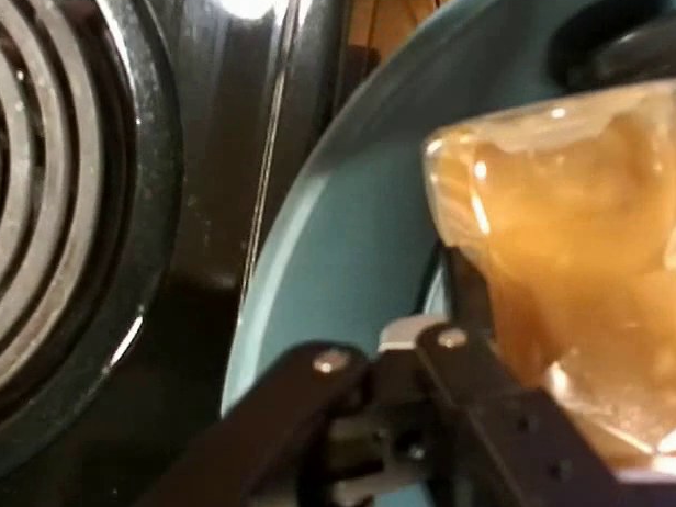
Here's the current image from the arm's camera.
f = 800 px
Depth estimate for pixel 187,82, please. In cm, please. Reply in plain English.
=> Relative to the camera, pixel 187,82 sits at a depth of 28.2 cm.
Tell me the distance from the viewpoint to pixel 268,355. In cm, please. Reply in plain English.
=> The depth of pixel 268,355 is 20.6 cm.
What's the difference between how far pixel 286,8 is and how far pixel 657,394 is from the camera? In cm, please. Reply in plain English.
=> The front-to-back separation from pixel 657,394 back to pixel 286,8 is 11.3 cm.
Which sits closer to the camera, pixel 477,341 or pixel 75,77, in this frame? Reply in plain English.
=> Comparing how far pixel 477,341 and pixel 75,77 are from the camera, the nearer is pixel 477,341.
